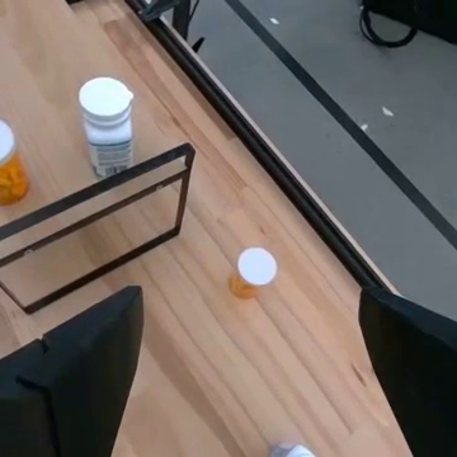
Q: For the white bottle at (107, 97) to be kept by the crop, which half of the frame should be trimmed off, left or right?
A: right
Q: Rebuilding this photo as paper cutout layers, should the white bottle at (107, 97) be placed in front of the round white cap at (255, 260)?
A: yes
Q: If the image is rotated 180 degrees, which side of the white bottle at (107, 97) does the round white cap at (255, 260) end up on: right or left?
A: left
Q: Is the claim 'the white bottle at (107, 97) is nearer the camera than the round white cap at (255, 260)' true?
A: yes
